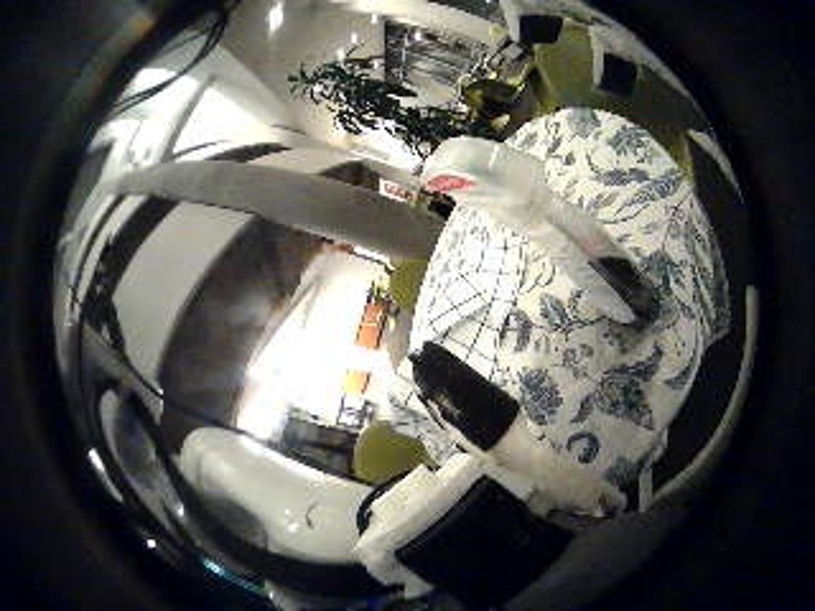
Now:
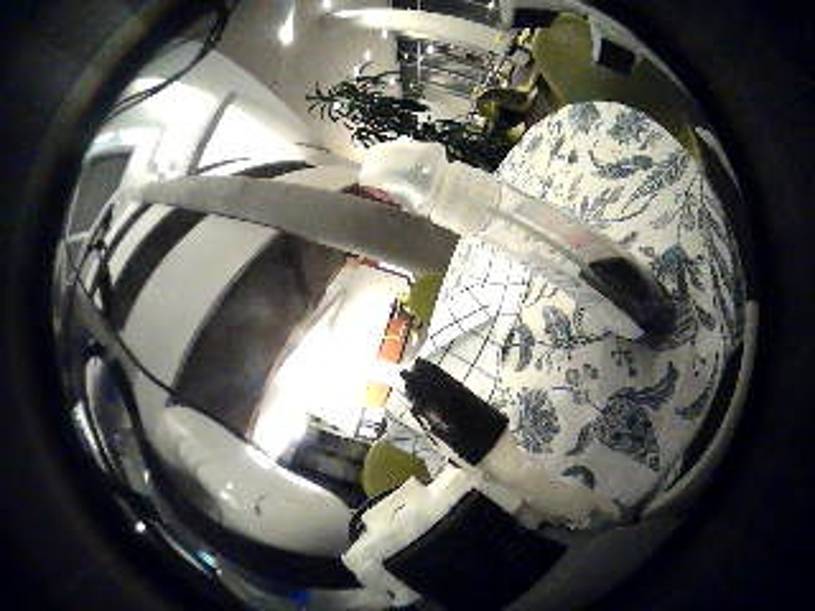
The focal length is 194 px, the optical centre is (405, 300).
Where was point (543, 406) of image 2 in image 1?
[544, 382]
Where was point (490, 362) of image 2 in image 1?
[488, 345]
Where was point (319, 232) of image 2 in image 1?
[300, 219]
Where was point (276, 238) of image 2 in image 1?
[252, 223]
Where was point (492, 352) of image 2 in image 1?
[490, 336]
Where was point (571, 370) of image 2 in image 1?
[569, 350]
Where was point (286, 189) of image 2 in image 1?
[263, 174]
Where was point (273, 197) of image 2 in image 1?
[251, 182]
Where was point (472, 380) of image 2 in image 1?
[473, 362]
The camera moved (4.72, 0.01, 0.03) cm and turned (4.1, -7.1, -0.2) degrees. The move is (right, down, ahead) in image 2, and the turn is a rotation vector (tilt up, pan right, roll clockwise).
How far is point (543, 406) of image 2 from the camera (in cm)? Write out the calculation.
Match in image 1: (544, 382)
Lens distortion: too large to triangulate
Depth by eye ≈ 18.1 cm
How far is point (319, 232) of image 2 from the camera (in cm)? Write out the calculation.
Match in image 1: (300, 219)
Lens distortion: too large to triangulate
Depth by eye ≈ 203.5 cm
